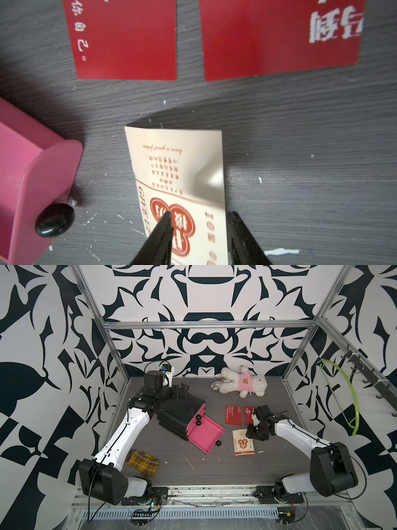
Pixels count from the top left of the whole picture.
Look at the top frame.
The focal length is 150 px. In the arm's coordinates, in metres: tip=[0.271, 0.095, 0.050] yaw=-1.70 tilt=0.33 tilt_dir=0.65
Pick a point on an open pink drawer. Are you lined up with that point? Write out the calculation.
Open pink drawer: at (34, 172)
Spot straight below the gripper: (215, 184)
Offset right in the image ~ -0.143 m
Offset up in the image ~ 0.014 m
Image right, in the arm's axes = (cos(yaw), sin(yaw)) = (cos(-1.70), sin(-1.70)) = (-0.129, -0.992)
Image up, in the arm's axes = (-sin(yaw), cos(yaw)) = (0.992, -0.129)
Move = offset right * image right + offset up * image up = -0.143 * (-0.129, -0.992) + 0.014 * (0.992, -0.129) = (0.032, 0.140) m
Goal = tip + move = (0.271, 0.095) + (0.032, 0.140) = (0.303, 0.235) m
Length of the move = sqrt(0.032**2 + 0.140**2) = 0.144 m
Lined up (within 0.02 m)? 0.144 >= 0.02, so no
